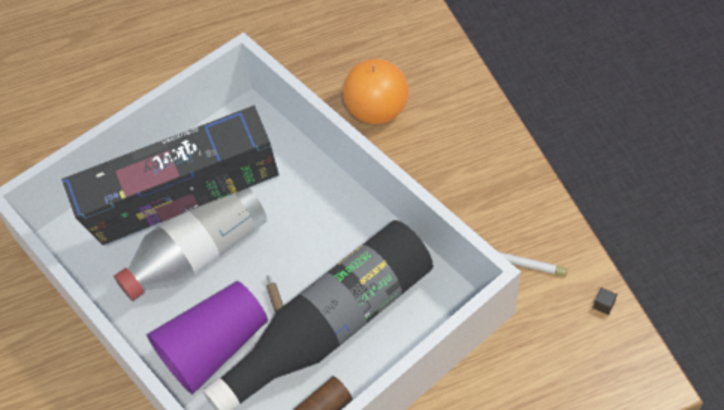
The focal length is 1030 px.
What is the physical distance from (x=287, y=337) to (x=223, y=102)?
12.77 inches

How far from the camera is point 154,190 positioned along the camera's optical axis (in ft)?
2.933

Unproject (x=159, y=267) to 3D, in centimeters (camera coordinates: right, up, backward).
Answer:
(-18.5, -5.7, -95.3)

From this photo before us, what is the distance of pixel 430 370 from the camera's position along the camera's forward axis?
890mm

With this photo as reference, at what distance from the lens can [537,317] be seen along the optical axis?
952mm

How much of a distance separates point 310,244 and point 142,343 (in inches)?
7.15

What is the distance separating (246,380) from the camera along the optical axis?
88.7cm

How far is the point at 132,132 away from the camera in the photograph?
3.425ft

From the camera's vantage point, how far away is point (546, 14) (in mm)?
2330

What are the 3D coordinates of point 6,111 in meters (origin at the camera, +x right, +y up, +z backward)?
(-0.385, 0.102, -1.137)

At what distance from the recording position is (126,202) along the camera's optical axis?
2.931ft

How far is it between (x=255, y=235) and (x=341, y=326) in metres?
0.163

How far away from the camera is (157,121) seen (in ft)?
3.478

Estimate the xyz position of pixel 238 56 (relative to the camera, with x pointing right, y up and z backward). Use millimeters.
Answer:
(-129, 156, -1081)

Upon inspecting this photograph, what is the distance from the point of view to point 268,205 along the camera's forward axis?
1.040 metres
